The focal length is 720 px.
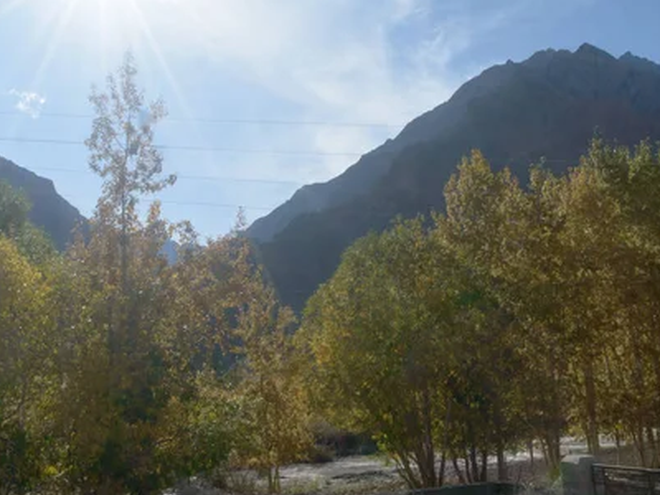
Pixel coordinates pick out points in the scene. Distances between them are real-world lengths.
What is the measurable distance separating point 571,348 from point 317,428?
30583 mm

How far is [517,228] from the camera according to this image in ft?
64.2

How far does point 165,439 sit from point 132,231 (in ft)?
14.1

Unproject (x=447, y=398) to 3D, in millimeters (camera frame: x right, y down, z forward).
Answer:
(3463, 4426, 21187)

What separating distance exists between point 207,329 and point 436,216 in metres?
9.37

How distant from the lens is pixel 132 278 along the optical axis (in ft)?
48.3

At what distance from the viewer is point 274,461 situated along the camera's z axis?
26.7 m

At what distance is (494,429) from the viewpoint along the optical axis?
21569mm

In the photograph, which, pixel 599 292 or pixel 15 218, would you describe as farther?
pixel 15 218

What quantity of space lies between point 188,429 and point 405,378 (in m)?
7.58

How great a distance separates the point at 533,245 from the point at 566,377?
3.81m

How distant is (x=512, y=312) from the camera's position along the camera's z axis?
19.5m

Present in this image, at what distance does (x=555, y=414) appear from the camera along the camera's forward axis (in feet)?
64.8

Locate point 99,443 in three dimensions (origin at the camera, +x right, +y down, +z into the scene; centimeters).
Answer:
(-422, 359, 1337)

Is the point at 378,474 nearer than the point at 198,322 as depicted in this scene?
No

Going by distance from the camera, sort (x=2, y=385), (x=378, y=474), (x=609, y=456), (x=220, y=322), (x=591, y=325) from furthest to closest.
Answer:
(x=378, y=474)
(x=609, y=456)
(x=591, y=325)
(x=220, y=322)
(x=2, y=385)

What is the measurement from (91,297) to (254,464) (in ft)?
49.6

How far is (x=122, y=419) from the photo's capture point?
44.7ft

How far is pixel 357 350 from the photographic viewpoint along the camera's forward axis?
69.3ft

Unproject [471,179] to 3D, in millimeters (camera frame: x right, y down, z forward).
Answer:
(4094, -1985, 20847)

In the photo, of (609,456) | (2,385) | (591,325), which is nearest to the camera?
(2,385)

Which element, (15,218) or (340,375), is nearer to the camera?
(340,375)

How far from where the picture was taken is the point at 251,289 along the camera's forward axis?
19.9 metres
